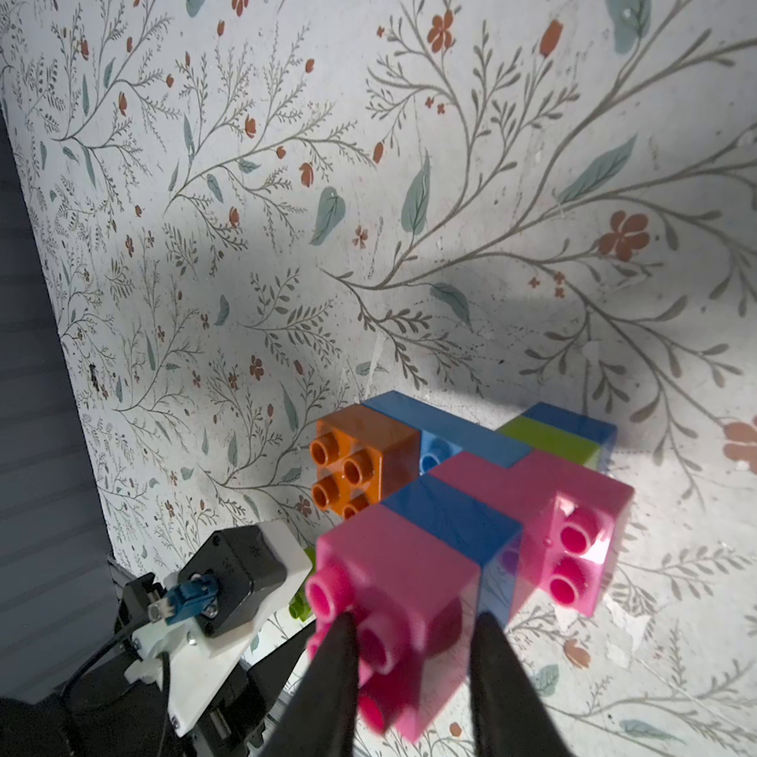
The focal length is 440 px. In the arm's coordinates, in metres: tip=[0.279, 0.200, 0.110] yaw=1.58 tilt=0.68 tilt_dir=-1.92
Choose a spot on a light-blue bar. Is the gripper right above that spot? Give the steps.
Light-blue bar: pixel (447, 423)
Where the gripper would land: (424, 635)
Gap right in the picture ≈ -0.033 m (measured parallel to the ground, though from here the point appears right of the landing spot)
Gap up in the picture ≈ 0.022 m
Picture right, in the arm's axes = (cos(yaw), sin(yaw)) = (cos(1.58), sin(1.58)) = (-0.009, 1.000)
Picture up, in the arm's axes = (-sin(yaw), cos(yaw)) = (-1.000, -0.009)
Move = gap right × picture right + gap up × picture up = -0.033 × (-0.009, 1.000) + 0.022 × (-1.000, -0.009) = (-0.022, -0.033) m
Goal = tip + move = (0.279, 0.200) + (-0.022, -0.033) = (0.257, 0.167) m
Distance to move = √((-0.022)² + (-0.033)²) = 0.040 m
Lined up (within 0.02 m)? 0.040 ≥ 0.02, so no
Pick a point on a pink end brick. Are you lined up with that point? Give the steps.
Pink end brick: pixel (389, 565)
Where the gripper would land: (424, 635)
Gap right in the picture ≈ -0.006 m
Gap up in the picture ≈ 0.015 m
Picture right, in the arm's axes = (cos(yaw), sin(yaw)) = (cos(1.58), sin(1.58)) = (-0.009, 1.000)
Picture up, in the arm's axes = (-sin(yaw), cos(yaw)) = (-1.000, -0.009)
Move = gap right × picture right + gap up × picture up = -0.006 × (-0.009, 1.000) + 0.015 × (-1.000, -0.009) = (-0.015, -0.006) m
Goal = tip + move = (0.279, 0.200) + (-0.015, -0.006) = (0.264, 0.194) m
Distance to move = √((-0.015)² + (-0.006)²) = 0.016 m
Lined up (within 0.02 m)? 0.016 < 0.02, so yes
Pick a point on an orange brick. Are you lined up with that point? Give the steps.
Orange brick: pixel (365, 452)
Where the gripper would land: (424, 635)
Gap right in the picture ≈ -0.046 m
Gap up in the picture ≈ 0.018 m
Picture right, in the arm's axes = (cos(yaw), sin(yaw)) = (cos(1.58), sin(1.58)) = (-0.009, 1.000)
Picture up, in the arm's axes = (-sin(yaw), cos(yaw)) = (-1.000, -0.009)
Move = gap right × picture right + gap up × picture up = -0.046 × (-0.009, 1.000) + 0.018 × (-1.000, -0.009) = (-0.018, -0.046) m
Goal = tip + move = (0.279, 0.200) + (-0.018, -0.046) = (0.261, 0.154) m
Distance to move = √((-0.018)² + (-0.046)²) = 0.049 m
Lined up (within 0.02 m)? 0.049 ≥ 0.02, so no
